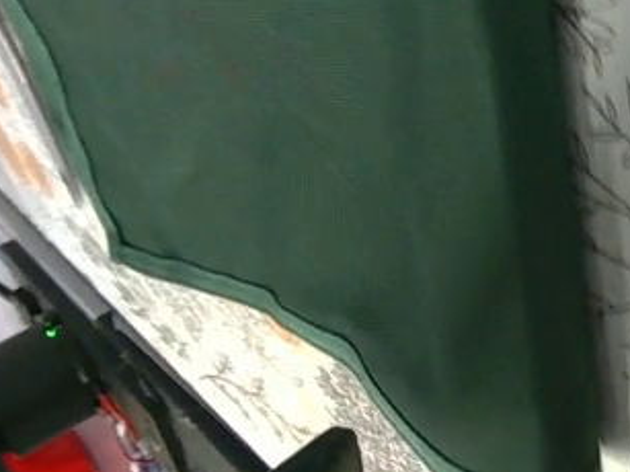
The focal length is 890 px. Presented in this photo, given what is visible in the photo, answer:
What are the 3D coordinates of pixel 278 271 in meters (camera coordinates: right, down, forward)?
(-0.008, 0.009, 0.229)

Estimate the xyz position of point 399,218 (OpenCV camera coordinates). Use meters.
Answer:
(0.015, -0.003, 0.162)

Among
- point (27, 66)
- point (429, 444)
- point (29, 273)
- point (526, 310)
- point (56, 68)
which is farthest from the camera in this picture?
point (29, 273)

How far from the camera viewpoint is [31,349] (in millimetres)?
529

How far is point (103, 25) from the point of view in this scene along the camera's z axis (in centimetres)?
25.9

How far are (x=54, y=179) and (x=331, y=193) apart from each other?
25.9cm

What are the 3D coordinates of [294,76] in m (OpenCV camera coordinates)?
(-0.003, -0.030, 0.177)

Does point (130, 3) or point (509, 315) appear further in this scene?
point (130, 3)

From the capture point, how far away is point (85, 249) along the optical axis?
437 millimetres

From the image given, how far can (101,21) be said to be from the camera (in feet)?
0.852

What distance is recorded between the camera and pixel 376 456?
0.833 ft

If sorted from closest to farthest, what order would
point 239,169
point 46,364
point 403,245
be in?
point 403,245 → point 239,169 → point 46,364

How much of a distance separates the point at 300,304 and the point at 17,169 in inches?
11.40

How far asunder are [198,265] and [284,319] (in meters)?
0.047

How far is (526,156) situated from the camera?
12.5 centimetres

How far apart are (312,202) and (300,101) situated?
2.3cm

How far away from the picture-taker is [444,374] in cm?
16.8

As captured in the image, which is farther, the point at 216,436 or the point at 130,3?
the point at 216,436

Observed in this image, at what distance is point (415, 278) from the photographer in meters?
0.165

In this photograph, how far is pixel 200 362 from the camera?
36.7 centimetres

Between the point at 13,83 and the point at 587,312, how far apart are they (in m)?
0.306

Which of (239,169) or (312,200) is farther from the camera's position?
(239,169)

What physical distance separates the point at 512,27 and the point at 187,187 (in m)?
0.154
